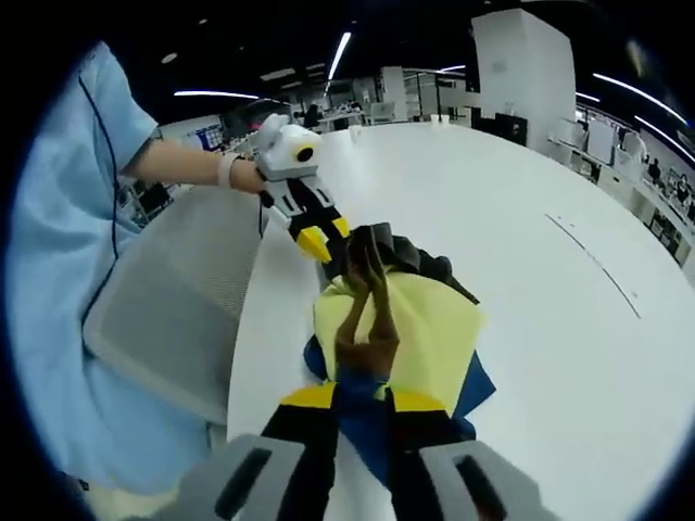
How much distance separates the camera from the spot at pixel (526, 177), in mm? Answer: roughly 501 mm
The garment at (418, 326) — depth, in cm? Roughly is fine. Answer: roughly 16 cm
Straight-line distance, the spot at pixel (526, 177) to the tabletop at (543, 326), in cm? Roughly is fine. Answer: roughly 55 cm
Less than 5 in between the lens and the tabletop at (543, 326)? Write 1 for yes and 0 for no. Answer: 0
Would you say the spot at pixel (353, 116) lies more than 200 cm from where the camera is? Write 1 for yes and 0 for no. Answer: 1
